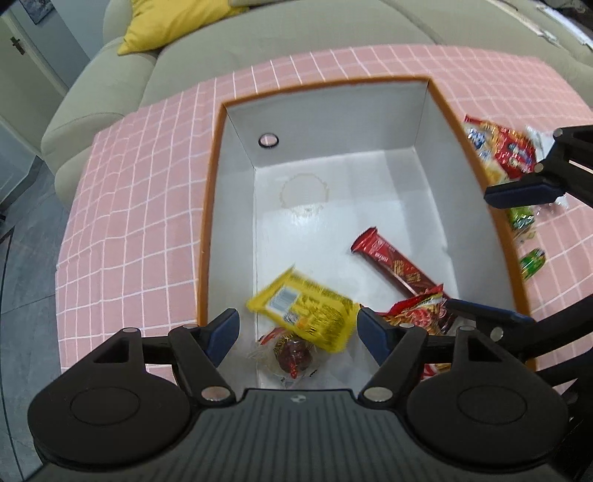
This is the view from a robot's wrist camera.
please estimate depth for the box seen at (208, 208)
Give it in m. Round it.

0.19

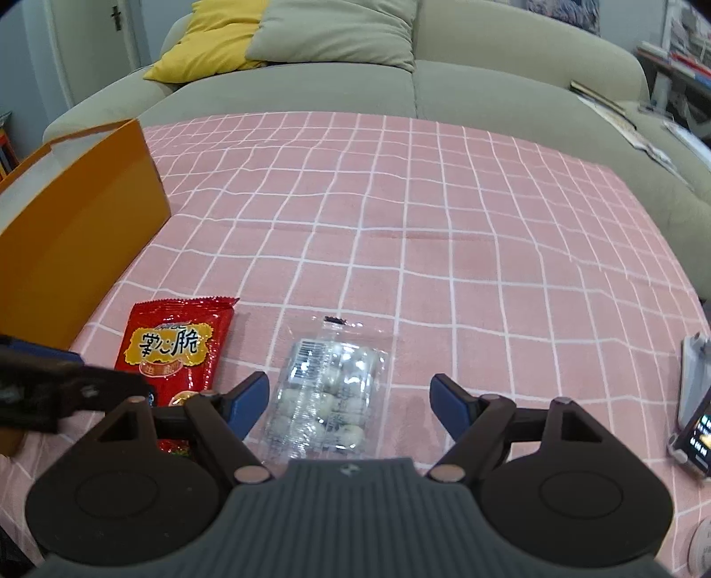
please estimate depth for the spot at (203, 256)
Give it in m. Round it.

0.26

